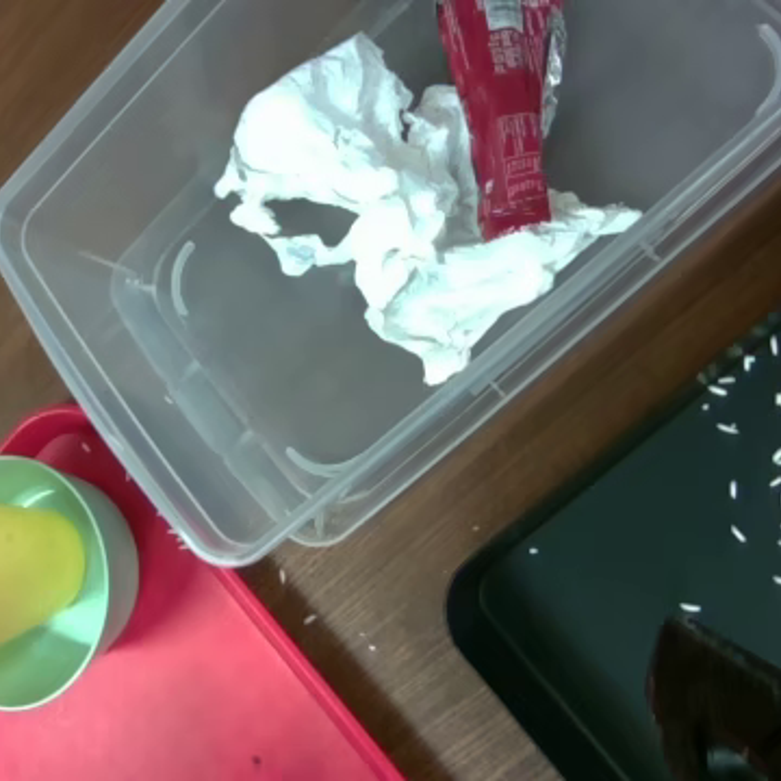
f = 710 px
The in-plane displacement between the gripper axis and the white tissue amounts to 0.8cm to the right and 4.1cm up.
To bring the fingertips to the red wrapper, the gripper must move 8.0cm to the right, 8.5cm up and 26.3cm forward.
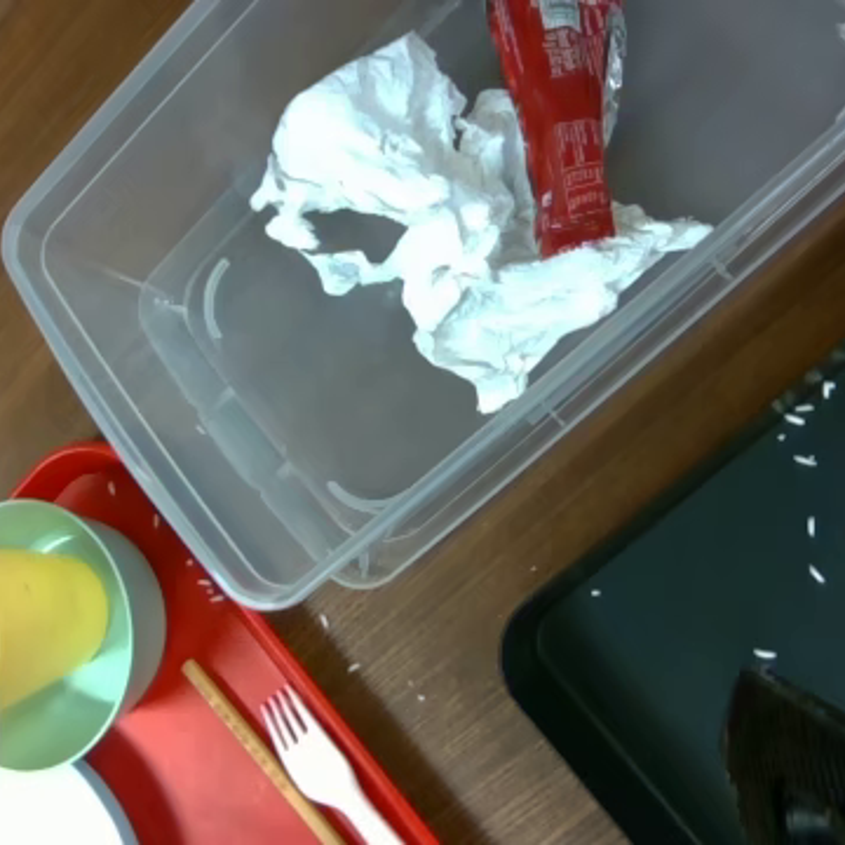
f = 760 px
The in-plane displacement between the gripper axis and the red wrapper amounts to 7.3cm to the right and 8.6cm up.
To bring the fingertips to the white tissue, the gripper must move 0.2cm to the right, 4.3cm up and 23.0cm forward.
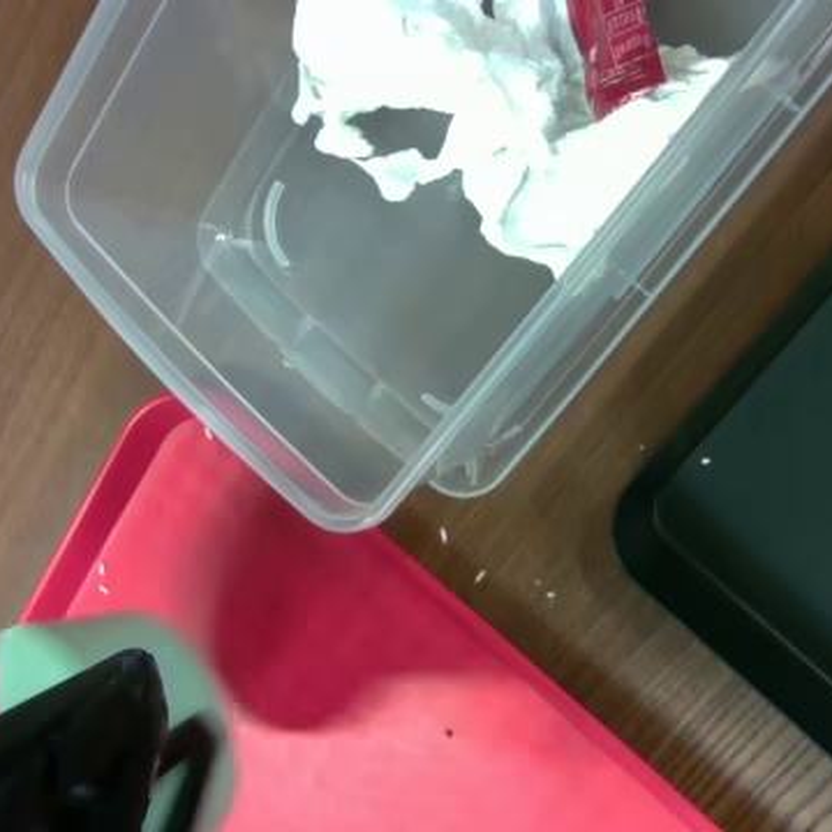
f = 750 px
The in-plane displacement between the gripper axis and the red wrapper amounts to 3.0cm to the right and 7.5cm up.
